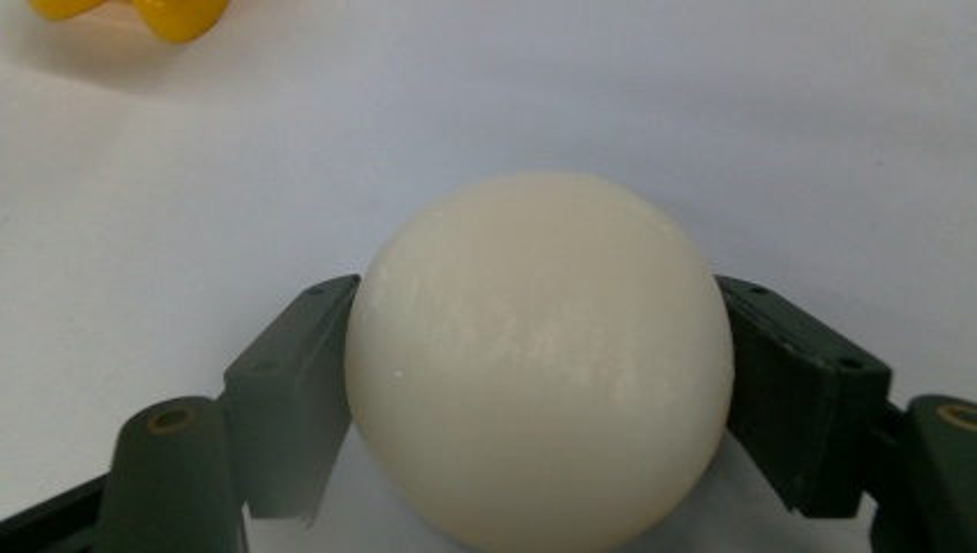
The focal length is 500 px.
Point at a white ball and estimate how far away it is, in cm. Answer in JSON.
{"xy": [540, 342], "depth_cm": 7.0}
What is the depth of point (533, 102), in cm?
14.4
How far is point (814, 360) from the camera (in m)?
0.067
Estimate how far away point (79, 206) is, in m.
0.156
